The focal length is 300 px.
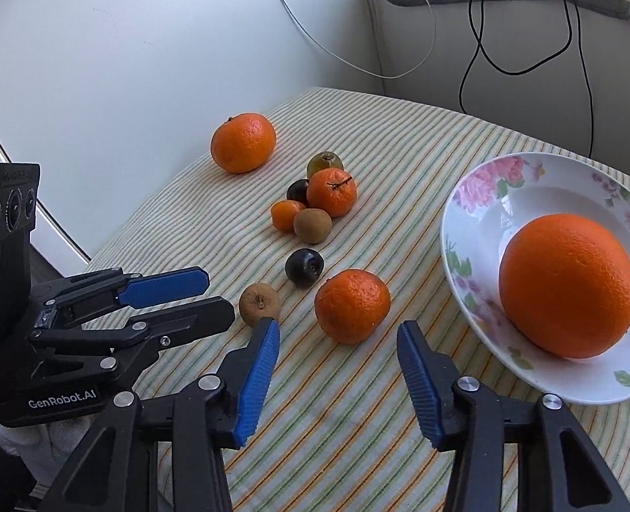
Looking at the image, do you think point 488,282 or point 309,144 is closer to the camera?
point 488,282

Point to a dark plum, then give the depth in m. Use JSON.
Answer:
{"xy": [304, 267], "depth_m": 0.179}

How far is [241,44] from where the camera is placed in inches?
12.85

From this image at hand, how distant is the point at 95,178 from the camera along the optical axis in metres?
0.281

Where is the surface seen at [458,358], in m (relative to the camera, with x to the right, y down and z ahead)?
(0.073, 0.054, 0.134)

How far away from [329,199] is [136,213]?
0.267 m

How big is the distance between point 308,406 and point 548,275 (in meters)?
0.128

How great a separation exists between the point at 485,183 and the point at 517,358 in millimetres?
121

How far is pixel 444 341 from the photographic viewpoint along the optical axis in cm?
14.3

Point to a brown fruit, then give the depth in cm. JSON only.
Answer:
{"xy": [259, 304], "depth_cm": 16.6}

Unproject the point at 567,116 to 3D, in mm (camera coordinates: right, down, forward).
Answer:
(393, -219, 299)

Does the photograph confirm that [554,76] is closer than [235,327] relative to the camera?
No

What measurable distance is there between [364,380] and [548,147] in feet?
0.917

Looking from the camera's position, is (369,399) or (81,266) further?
(81,266)

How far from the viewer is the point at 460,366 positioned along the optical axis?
13.1 centimetres

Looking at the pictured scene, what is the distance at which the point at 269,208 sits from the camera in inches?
10.14

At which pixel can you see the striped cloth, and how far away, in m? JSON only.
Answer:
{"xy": [381, 453], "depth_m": 0.115}

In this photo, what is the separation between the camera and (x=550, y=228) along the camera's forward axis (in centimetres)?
9.8

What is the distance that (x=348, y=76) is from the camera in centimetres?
48.1

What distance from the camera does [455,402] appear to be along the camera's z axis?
0.226 ft

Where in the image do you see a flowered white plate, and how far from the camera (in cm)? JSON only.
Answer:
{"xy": [483, 207], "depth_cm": 16.7}

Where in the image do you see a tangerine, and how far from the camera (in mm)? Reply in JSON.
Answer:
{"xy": [352, 306], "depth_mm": 135}
